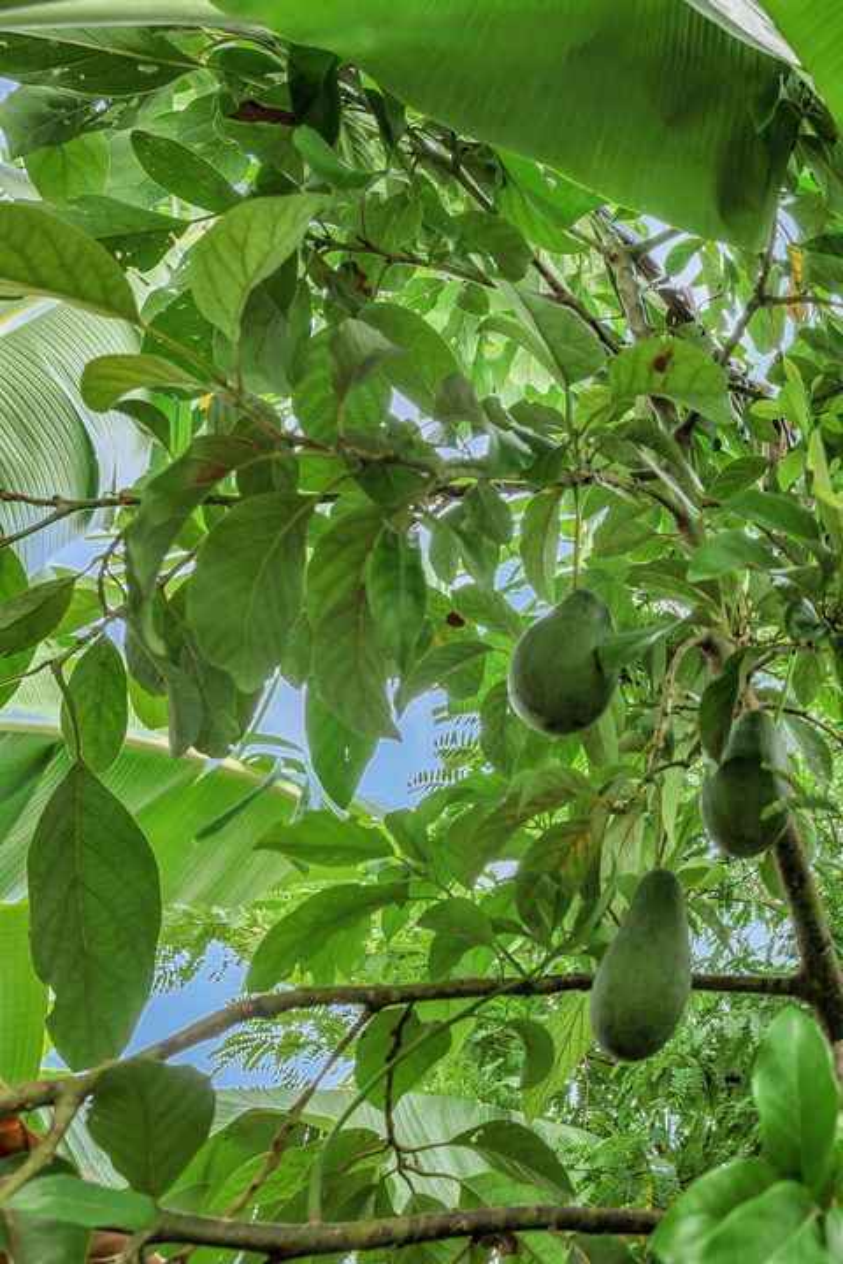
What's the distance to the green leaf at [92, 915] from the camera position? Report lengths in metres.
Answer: 1.290 metres.
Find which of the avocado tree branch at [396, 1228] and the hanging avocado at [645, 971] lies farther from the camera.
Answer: The hanging avocado sits farther back.
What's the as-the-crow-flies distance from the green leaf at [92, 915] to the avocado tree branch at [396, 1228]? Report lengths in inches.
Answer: It comes to 14.8 inches.
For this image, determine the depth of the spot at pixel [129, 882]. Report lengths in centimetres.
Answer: About 130.4 centimetres from the camera.
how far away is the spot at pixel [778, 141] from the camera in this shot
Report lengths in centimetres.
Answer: Around 161.0 centimetres.
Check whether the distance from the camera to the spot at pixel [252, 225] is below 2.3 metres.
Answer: Yes.
